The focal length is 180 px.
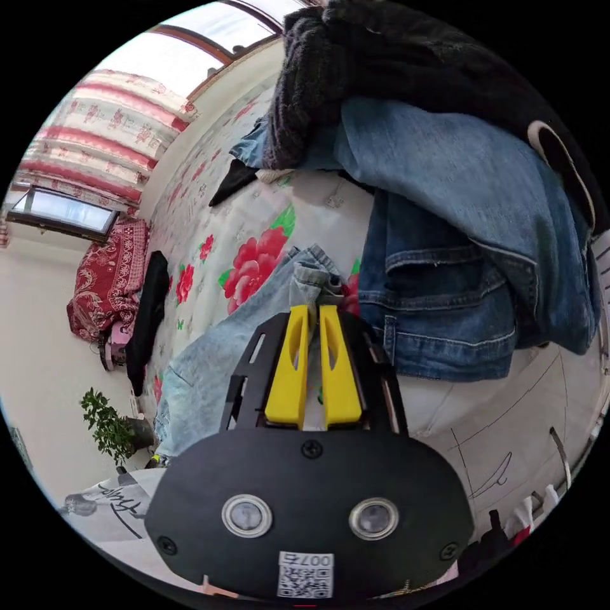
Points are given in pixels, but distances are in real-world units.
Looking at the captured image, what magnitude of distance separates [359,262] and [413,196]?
0.141 metres

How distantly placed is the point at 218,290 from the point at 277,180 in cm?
35.1

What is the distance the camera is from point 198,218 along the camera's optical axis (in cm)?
65.8

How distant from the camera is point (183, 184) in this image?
3.269 feet

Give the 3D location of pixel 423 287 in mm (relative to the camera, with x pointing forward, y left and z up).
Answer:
(194, -144, 30)

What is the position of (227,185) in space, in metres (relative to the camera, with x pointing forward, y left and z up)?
(0.517, 0.290, 0.459)

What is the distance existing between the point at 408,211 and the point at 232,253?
1.435 feet

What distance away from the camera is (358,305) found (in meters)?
0.265

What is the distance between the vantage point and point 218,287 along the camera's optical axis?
47.7 cm

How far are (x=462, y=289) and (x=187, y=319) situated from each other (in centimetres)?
75.1

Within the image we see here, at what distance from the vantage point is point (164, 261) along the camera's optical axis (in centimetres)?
78.3

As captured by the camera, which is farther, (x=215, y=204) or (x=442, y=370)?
(x=215, y=204)

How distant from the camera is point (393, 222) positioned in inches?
8.04

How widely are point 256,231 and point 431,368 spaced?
46.0cm

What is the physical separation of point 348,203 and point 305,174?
0.163 meters

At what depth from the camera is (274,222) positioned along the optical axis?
1.271 feet

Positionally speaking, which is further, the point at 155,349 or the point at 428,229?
the point at 155,349

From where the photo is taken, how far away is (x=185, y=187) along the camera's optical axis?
95.0cm

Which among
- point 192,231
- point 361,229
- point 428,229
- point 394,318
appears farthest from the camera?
point 192,231

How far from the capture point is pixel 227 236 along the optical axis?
1.615 ft

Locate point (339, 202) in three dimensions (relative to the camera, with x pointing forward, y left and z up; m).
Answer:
(0.300, -0.061, 0.208)

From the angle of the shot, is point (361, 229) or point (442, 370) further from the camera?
point (361, 229)

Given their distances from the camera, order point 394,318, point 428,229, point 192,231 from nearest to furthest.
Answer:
point 428,229 < point 394,318 < point 192,231
